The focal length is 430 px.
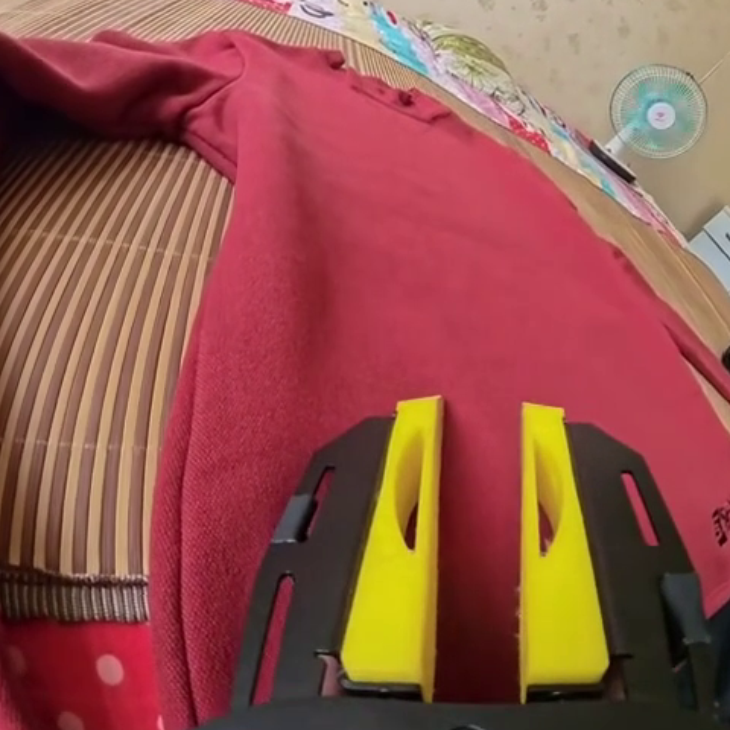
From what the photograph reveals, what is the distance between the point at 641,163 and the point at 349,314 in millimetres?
2566

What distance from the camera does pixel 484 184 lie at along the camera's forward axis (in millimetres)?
494

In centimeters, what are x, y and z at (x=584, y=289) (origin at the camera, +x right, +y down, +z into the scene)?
(23.5, -8.8, 42.3)

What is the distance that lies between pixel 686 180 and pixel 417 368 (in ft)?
9.344

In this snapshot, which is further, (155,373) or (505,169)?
(505,169)

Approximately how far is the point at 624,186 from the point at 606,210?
771 millimetres

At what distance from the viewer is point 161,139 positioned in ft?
1.012

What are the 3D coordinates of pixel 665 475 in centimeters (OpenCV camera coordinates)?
(24.8, 9.0, 28.8)

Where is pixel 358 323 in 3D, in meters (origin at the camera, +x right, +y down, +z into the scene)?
(-0.004, -0.023, 0.240)

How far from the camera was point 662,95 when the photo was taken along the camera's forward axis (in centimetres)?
137.6

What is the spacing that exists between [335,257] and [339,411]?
110 millimetres

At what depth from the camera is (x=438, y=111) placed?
0.619 m

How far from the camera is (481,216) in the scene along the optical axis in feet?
1.375

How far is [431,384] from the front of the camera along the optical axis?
235 millimetres

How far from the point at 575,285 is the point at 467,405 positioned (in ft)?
0.885

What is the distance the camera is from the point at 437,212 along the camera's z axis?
1.246 ft

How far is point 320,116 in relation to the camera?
1.368 ft

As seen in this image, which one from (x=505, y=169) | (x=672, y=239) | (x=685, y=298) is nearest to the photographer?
(x=505, y=169)

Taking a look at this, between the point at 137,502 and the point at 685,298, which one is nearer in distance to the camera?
the point at 137,502

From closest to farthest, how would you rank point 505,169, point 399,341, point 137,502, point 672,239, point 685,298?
point 137,502
point 399,341
point 505,169
point 685,298
point 672,239

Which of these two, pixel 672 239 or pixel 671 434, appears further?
pixel 672 239

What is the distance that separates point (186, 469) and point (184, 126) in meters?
0.278

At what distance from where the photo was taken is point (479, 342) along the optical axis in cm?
28.1
